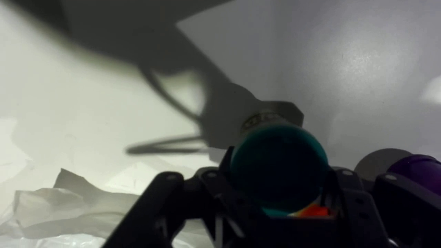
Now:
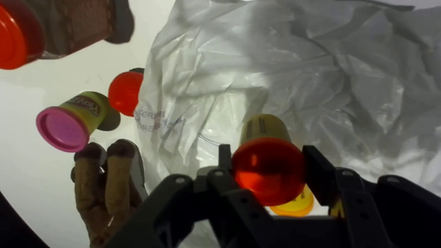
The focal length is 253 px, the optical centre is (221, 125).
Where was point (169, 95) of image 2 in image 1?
out of view
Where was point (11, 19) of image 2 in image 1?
out of view
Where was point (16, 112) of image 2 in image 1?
out of view
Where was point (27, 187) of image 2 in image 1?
out of view
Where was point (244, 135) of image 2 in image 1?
moved
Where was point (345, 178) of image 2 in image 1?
on the gripper
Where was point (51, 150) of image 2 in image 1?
out of view
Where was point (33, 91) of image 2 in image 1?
out of view
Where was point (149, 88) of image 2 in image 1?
out of view
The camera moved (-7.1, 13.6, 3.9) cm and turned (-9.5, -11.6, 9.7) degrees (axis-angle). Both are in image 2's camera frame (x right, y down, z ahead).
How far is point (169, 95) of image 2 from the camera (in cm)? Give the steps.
Same point in image 1: out of view, so can't triangulate
Depth: about 22.2 cm
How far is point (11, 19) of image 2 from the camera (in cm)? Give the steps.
Same point in image 1: out of view, so can't triangulate
Depth: about 13.7 cm
